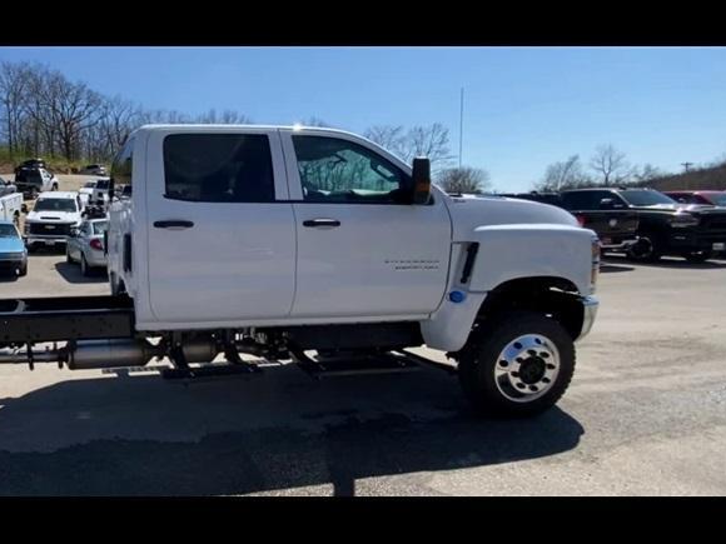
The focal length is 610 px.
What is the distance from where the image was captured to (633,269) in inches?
669

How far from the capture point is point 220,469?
158 inches

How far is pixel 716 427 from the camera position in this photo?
16.4 feet

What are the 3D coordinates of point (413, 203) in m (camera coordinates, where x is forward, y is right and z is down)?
(4.69, 0.39, -0.53)

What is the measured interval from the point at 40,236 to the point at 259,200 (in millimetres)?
16805

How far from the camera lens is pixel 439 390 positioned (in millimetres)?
5866

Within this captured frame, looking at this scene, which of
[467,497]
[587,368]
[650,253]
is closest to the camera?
[467,497]

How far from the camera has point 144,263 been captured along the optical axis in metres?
4.16

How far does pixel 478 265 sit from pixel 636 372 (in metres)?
2.92

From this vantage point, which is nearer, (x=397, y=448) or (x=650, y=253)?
(x=397, y=448)

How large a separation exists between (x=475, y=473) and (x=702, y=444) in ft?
6.29

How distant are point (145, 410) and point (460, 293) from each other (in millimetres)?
2816

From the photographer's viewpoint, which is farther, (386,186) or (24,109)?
(24,109)

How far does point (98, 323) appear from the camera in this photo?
4.42 meters

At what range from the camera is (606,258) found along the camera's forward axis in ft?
67.3

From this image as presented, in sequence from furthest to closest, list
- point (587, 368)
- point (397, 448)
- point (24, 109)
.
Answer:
1. point (24, 109)
2. point (587, 368)
3. point (397, 448)

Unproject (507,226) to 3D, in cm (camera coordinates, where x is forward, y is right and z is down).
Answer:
(494, 117, -37)

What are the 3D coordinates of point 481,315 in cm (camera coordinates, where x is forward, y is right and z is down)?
(516, 100, 37)

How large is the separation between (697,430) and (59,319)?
5010 mm

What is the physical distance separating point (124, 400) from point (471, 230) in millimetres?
3369

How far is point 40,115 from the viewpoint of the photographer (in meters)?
64.3

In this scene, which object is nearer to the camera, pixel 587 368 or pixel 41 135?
pixel 587 368

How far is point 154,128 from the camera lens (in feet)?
14.5
